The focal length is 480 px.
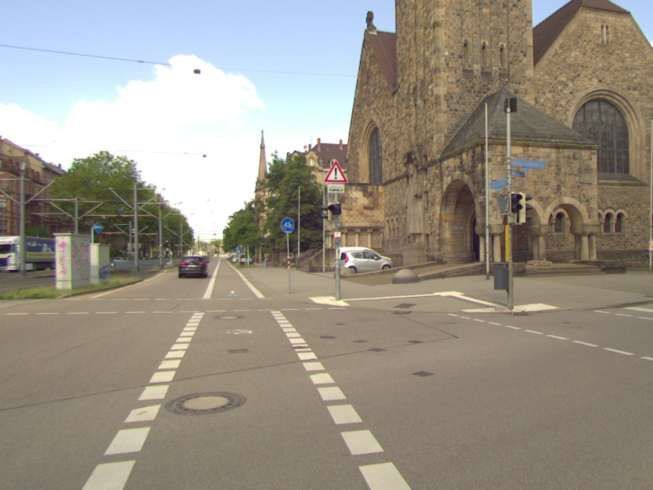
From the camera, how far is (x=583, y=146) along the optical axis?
82.6 ft

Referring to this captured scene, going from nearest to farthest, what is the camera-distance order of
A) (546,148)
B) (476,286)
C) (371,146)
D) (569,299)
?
(569,299)
(476,286)
(546,148)
(371,146)

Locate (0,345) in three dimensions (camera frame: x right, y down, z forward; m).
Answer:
(-5.40, 1.60, 8.46)

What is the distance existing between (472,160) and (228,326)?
18727mm

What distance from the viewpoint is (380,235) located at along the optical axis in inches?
1559

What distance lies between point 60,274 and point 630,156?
37576 mm

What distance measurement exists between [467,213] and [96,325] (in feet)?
77.4

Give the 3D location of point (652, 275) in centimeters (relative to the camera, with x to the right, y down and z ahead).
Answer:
(1530, 137, 2175)

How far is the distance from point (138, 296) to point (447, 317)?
11.6 m

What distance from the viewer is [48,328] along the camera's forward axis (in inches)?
409

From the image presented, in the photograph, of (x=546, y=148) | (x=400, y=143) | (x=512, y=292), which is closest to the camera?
(x=512, y=292)

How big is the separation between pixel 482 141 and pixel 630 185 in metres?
17.8

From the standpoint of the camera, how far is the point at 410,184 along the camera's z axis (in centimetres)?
3259

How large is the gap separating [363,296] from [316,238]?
116 feet

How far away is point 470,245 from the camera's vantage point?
29.7m

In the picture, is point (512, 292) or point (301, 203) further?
point (301, 203)

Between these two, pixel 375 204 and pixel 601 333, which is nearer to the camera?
pixel 601 333

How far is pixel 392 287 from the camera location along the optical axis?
64.7 ft

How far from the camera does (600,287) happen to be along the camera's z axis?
654 inches

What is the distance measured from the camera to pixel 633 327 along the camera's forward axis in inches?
371

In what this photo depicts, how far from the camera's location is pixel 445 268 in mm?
23536

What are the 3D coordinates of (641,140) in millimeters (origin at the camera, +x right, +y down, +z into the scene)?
(23652, -7555, 34835)
